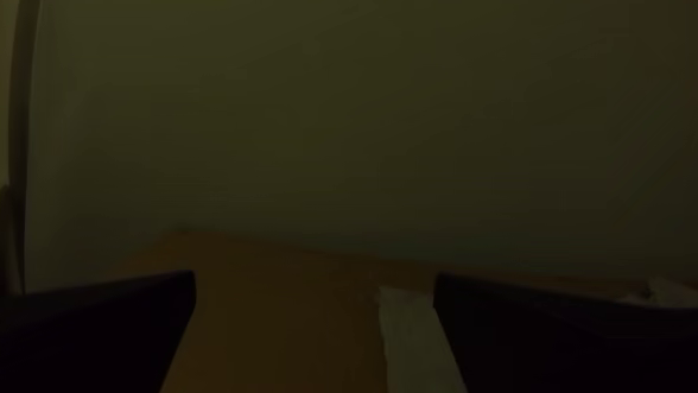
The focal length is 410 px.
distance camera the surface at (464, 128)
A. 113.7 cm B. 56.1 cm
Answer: B. 56.1 cm
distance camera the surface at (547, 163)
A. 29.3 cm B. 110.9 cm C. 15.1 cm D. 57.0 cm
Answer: D. 57.0 cm
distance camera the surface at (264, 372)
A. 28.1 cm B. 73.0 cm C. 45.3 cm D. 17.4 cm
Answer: A. 28.1 cm
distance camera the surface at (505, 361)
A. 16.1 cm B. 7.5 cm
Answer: B. 7.5 cm
